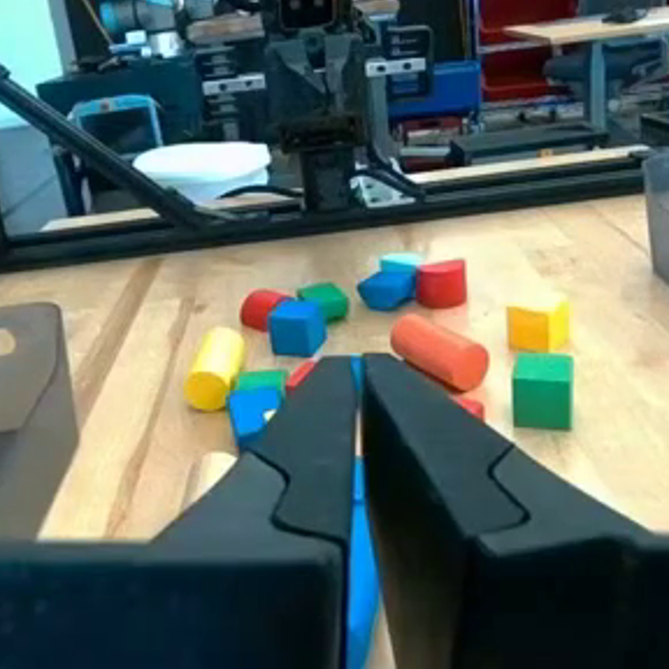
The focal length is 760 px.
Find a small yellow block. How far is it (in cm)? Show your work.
Pixel: (542, 317)
Edges: (509, 324), (567, 324)
Span in pixels = 567 - 509 = 58 px
True span ≈ 3.6 cm
Distance = focal length * true span / span in pixels = 760 * 3.6 / 58 = 47.2 cm
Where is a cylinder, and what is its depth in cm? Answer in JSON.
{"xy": [221, 347], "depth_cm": 49.0}
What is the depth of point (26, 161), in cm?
345.2
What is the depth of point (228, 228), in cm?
76.2
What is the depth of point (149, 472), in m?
0.416
